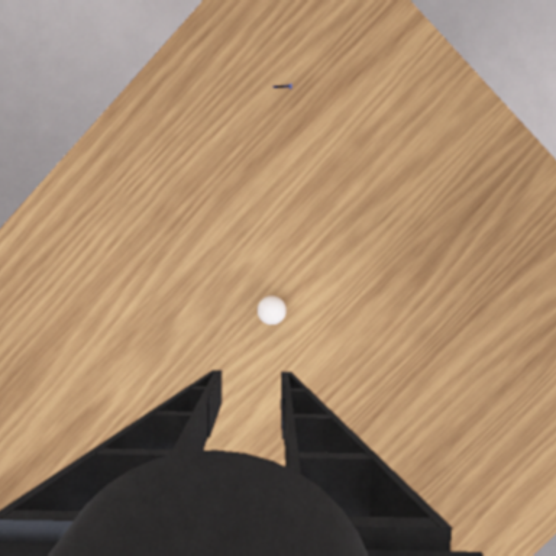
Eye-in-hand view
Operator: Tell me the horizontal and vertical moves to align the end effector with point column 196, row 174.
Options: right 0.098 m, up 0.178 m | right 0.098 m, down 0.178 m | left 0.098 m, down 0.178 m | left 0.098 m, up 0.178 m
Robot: left 0.098 m, up 0.178 m
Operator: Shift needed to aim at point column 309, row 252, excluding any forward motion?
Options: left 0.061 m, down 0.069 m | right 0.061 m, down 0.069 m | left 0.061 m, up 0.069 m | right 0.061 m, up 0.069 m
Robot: right 0.061 m, up 0.069 m
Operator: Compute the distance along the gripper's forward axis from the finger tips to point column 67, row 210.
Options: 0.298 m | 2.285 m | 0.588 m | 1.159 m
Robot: 0.298 m
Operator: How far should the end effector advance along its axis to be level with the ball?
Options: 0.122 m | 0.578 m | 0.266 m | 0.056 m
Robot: 0.266 m
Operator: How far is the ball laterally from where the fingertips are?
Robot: right 0.007 m
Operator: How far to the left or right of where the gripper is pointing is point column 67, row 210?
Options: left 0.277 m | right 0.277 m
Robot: left 0.277 m
